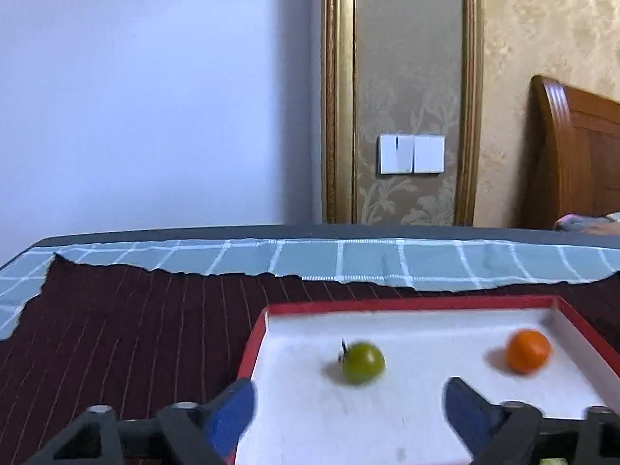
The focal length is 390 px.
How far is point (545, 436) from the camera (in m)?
0.083
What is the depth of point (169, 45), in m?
0.695
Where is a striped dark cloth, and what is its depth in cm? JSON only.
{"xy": [134, 339], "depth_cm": 36.7}
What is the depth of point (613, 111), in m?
1.030
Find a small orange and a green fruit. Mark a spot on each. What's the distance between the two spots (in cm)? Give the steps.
Small orange: at (530, 349), depth ≈ 31.6 cm
Green fruit: at (361, 361), depth ≈ 31.0 cm
Difference across the image ≈ 14.9 cm
Depth difference = 31.6 − 31.0 = 0.6 cm
Straight-line distance = √(difference across the image² + depth difference²) = √(14.9² + 0.6²) = 14.9 cm
